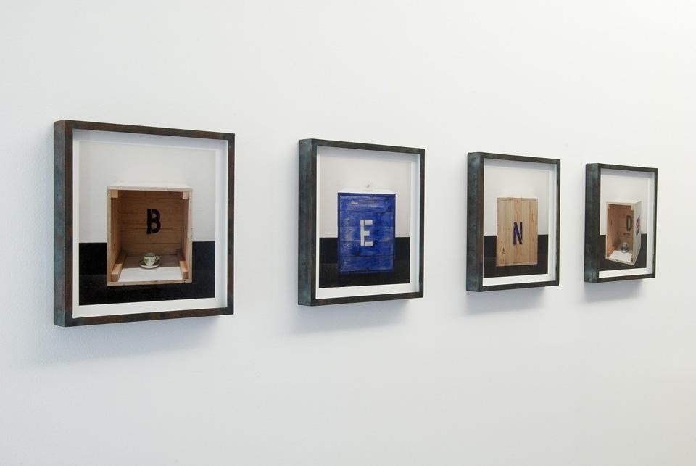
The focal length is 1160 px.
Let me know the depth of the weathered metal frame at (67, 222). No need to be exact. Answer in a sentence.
The weathered metal frame at (67, 222) sits about 2.3 m away.

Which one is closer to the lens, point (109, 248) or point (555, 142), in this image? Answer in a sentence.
Point (109, 248) is closer.

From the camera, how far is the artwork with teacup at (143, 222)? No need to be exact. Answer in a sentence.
It's roughly 2.4 m from the lens.

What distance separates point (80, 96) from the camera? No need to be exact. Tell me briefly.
Close to 2.3 m.

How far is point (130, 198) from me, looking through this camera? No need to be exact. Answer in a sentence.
Its depth is about 2.4 m.

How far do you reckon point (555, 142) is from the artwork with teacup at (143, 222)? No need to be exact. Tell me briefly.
Looks like 1.3 m.

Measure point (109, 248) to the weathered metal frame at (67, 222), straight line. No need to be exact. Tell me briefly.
Close to 0.1 m.

